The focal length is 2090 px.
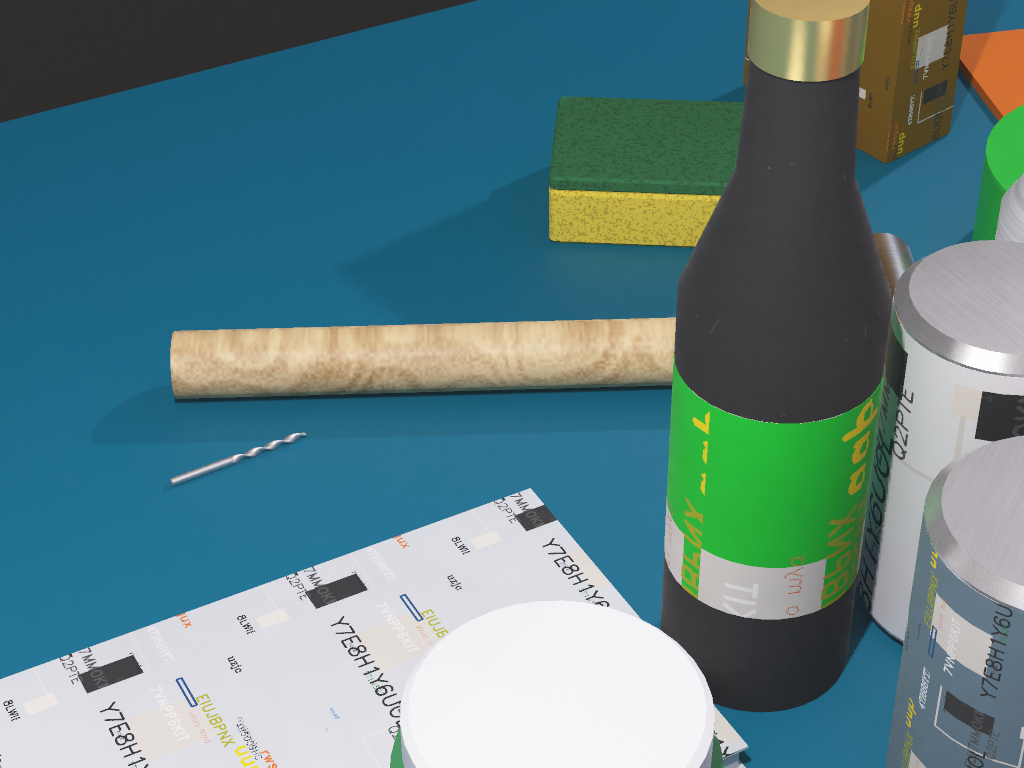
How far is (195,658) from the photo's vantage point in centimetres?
65.4

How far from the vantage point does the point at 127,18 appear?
3.385 feet

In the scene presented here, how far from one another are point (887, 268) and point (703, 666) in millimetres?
213

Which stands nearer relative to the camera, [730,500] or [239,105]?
[730,500]

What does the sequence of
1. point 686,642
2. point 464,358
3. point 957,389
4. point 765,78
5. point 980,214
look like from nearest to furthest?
point 765,78 < point 957,389 < point 686,642 < point 464,358 < point 980,214

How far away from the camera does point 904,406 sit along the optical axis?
24.42 inches

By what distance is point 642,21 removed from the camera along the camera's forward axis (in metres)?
1.004

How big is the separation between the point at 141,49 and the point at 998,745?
63.4 cm

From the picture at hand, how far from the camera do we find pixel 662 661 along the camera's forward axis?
1.591 feet

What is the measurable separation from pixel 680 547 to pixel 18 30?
1.718 ft

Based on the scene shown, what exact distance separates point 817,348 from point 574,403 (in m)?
0.216

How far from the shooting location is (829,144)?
0.542m

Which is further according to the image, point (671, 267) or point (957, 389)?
point (671, 267)

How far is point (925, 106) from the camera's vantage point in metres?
0.897

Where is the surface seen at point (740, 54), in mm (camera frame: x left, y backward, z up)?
(-107, -978, 154)

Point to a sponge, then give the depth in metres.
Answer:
[639, 169], 0.839 metres

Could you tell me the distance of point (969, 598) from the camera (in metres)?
0.543

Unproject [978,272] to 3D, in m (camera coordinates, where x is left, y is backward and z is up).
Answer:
(-0.139, -0.623, 0.033)
